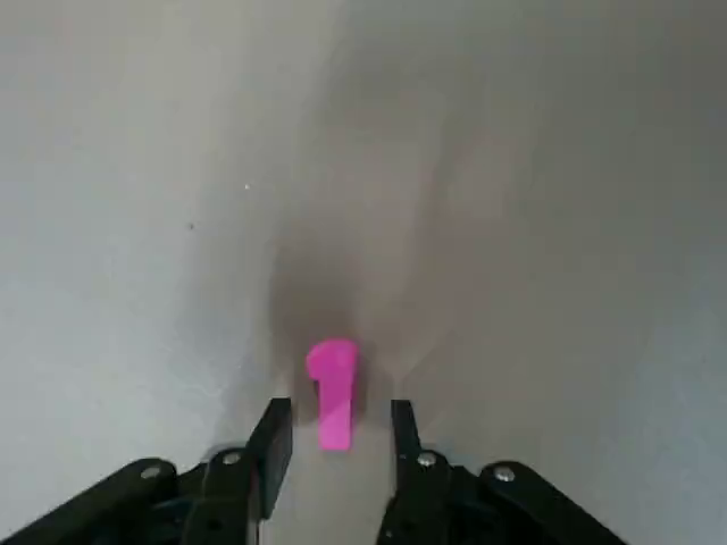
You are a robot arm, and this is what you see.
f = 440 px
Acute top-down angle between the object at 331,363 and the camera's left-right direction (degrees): 86
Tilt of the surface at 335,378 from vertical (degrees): 87
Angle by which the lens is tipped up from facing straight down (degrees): 11
